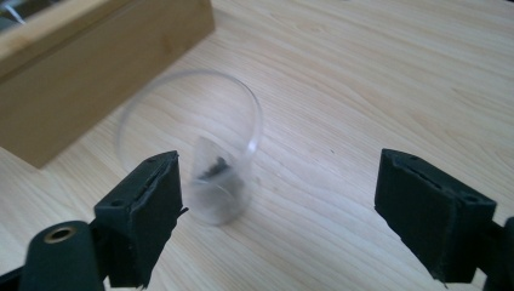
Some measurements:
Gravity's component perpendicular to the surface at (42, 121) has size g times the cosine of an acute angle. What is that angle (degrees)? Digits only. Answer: 90
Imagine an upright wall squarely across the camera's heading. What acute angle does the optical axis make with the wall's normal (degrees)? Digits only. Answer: 58
